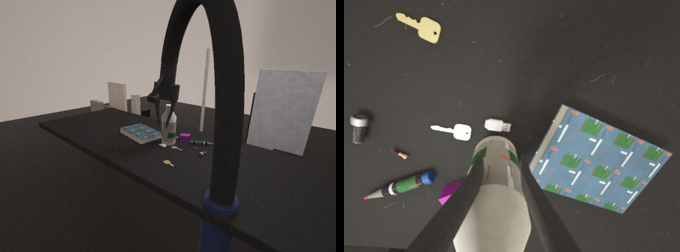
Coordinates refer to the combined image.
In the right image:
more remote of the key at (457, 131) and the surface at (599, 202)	The surface at (599, 202)
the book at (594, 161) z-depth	23.2 centimetres
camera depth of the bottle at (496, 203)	11.6 centimetres
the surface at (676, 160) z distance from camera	27.7 centimetres
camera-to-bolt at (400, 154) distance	22.5 centimetres
